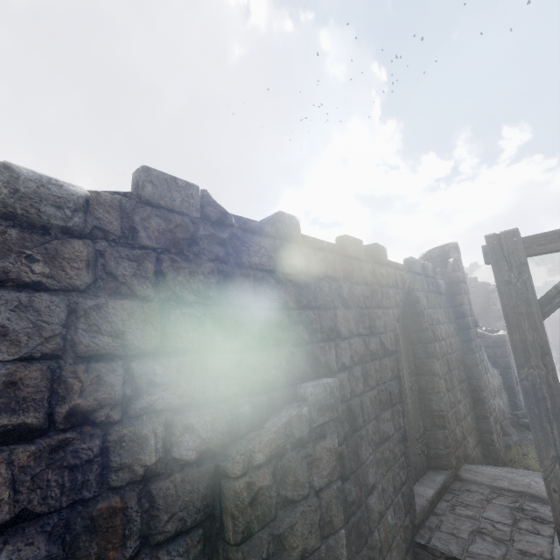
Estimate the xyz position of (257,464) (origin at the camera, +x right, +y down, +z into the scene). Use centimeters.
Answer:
(-18, 149, 226)

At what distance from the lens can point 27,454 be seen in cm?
153

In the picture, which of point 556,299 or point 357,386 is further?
point 357,386

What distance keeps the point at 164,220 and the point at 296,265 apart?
5.31 feet

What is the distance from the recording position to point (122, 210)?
2.18 meters

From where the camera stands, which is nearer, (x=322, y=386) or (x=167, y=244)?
(x=167, y=244)

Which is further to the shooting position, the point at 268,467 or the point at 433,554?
the point at 433,554

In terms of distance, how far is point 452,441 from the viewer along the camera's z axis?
6512 millimetres

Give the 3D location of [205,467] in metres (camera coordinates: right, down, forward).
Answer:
(-0.59, 1.48, 2.21)

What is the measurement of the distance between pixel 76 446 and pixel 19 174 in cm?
171

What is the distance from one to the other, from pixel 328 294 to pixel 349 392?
1.37 m

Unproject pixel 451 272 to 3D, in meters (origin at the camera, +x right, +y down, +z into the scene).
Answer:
(5.47, -0.24, 8.95)

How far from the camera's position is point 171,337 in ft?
7.32

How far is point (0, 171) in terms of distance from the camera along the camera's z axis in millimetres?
1688

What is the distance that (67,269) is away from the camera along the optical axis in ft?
5.99

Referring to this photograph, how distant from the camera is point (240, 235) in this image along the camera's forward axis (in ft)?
9.68

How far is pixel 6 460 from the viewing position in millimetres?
1472

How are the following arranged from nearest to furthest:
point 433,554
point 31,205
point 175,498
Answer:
point 31,205
point 175,498
point 433,554

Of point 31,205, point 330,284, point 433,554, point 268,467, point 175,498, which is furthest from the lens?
point 433,554

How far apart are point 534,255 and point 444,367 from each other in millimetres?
5248

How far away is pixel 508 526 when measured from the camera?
4629mm

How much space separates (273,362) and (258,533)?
1.33 metres

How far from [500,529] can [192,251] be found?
256 inches
